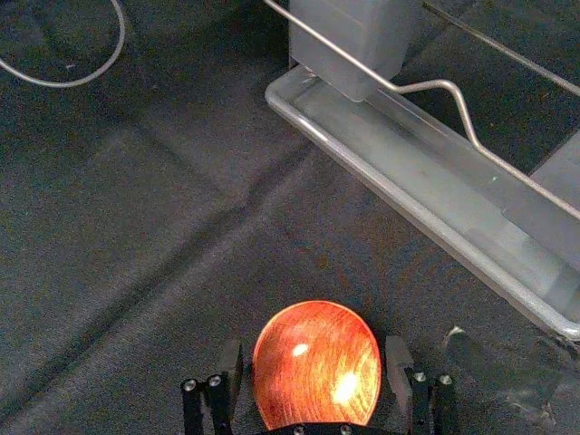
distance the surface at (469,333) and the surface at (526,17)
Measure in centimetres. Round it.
approx 28 cm

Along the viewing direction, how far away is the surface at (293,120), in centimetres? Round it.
It's roughly 24 cm from the lens.

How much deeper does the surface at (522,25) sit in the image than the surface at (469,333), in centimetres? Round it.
Something like 10 cm.

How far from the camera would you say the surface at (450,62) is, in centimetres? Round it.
Maybe 29 cm.

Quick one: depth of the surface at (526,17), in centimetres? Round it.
Estimated at 30 cm.

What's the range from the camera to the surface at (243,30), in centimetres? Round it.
Roughly 30 cm.

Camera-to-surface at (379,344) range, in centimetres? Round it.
The surface at (379,344) sits about 20 cm away.

